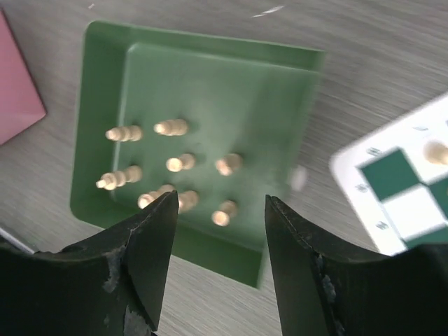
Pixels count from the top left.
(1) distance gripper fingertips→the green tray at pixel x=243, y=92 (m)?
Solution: About 0.137 metres from the green tray at pixel x=243, y=92.
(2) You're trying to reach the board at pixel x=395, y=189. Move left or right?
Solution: Right for the board at pixel x=395, y=189.
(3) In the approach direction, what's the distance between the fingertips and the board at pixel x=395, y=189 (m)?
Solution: Approx. 0.051 metres.
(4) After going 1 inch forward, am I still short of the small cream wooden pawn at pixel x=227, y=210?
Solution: yes
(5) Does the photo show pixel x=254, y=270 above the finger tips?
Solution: No.
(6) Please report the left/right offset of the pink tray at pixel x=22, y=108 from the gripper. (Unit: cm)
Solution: Looks like 22.0 centimetres to the left.
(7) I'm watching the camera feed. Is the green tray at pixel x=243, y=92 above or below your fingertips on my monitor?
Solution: The green tray at pixel x=243, y=92 appears above the fingertips in the picture.
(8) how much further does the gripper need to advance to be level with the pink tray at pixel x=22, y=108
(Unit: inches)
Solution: About 6.2 inches.
